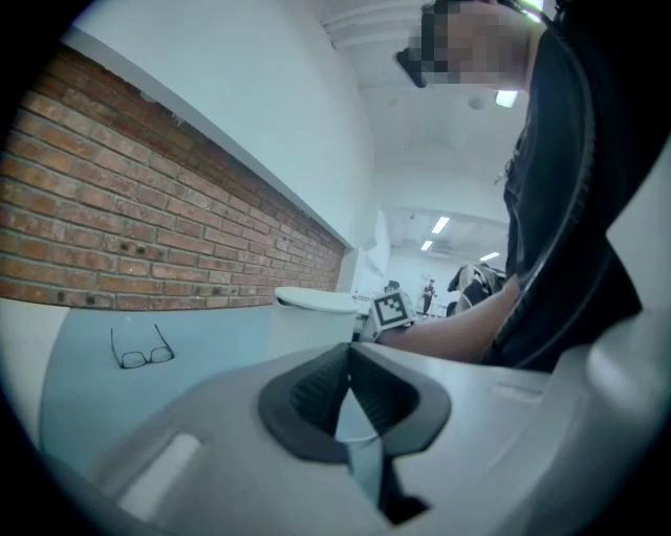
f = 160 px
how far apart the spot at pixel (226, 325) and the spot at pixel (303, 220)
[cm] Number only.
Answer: 86.0
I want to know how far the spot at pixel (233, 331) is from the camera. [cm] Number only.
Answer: 47.2
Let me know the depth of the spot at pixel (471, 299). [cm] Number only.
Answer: 63.2
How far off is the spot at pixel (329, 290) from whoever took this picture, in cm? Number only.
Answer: 183.3
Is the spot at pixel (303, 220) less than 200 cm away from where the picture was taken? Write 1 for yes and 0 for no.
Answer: 1
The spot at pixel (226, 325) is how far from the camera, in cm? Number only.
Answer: 50.4
